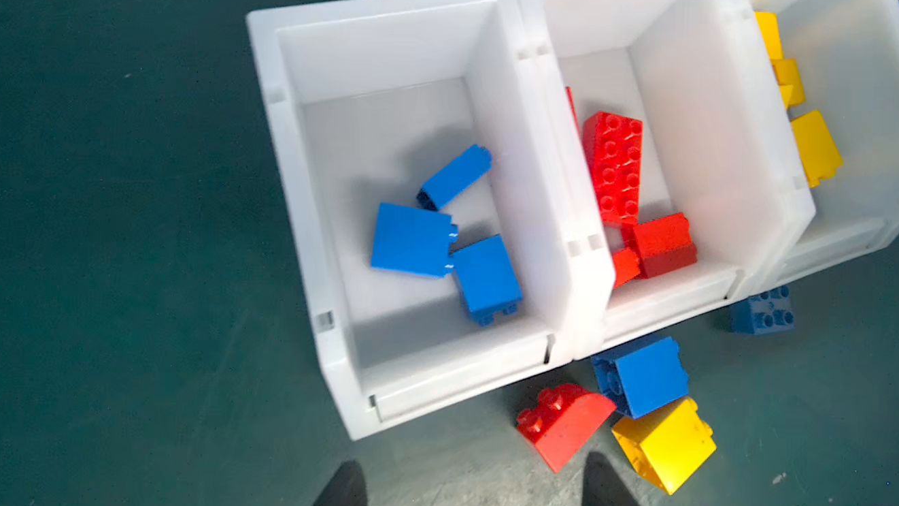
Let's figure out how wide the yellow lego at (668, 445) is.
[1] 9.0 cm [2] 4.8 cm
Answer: 2
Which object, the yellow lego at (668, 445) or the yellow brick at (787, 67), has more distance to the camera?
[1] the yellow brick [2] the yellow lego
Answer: 1
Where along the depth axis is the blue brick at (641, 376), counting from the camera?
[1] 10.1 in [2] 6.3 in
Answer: 1
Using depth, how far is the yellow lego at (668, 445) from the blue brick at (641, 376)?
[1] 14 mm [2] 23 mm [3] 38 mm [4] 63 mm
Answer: 3
